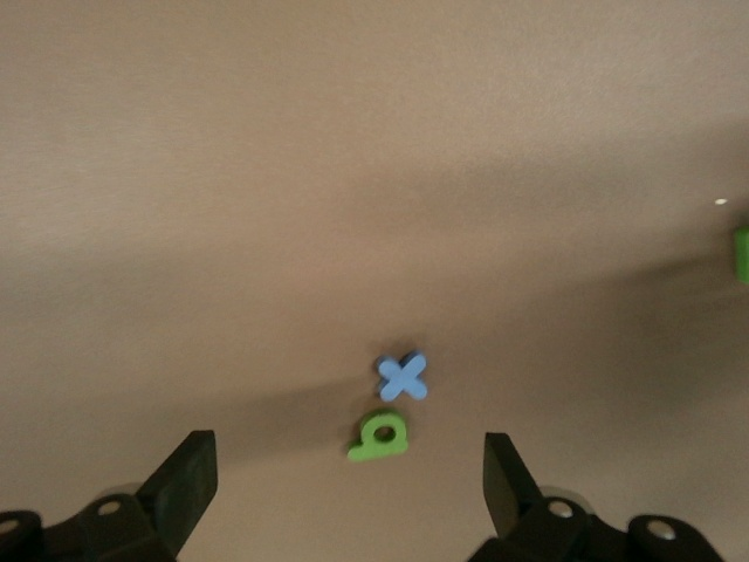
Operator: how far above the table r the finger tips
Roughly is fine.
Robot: The tips are 3 inches up.
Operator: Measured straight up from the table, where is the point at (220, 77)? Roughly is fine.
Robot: Its height is 0 inches.
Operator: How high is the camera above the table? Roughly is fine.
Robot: It's 9 inches up.
